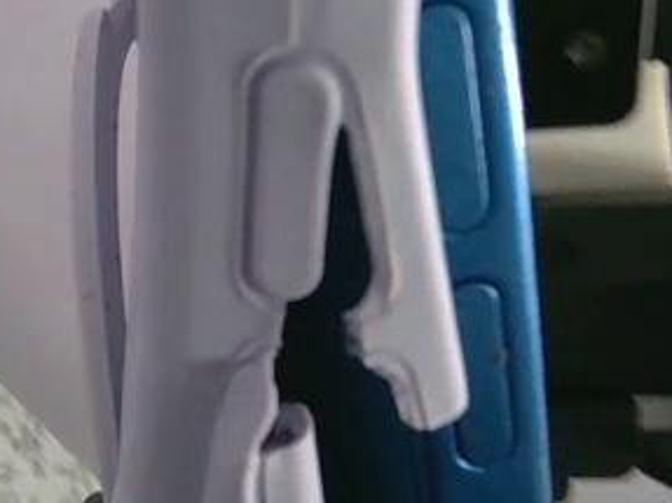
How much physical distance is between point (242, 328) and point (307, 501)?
11mm

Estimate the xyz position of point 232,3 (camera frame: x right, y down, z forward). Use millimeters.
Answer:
(-4, -11, 43)

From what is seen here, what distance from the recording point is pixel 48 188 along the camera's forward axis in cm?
77.4

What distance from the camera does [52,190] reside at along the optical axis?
2.541 ft

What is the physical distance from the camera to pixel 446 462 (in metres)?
0.066

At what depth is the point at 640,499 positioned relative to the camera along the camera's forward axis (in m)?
0.838

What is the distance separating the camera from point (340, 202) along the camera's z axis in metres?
0.051

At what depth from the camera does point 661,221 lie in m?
0.241

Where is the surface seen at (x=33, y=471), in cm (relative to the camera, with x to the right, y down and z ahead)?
(-21.7, 15.8, 71.3)

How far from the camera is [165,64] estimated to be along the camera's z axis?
44 mm

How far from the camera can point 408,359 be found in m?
0.055

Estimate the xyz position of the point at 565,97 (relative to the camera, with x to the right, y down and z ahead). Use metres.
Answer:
(0.051, -0.035, 0.239)

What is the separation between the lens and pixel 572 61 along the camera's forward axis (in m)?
0.235
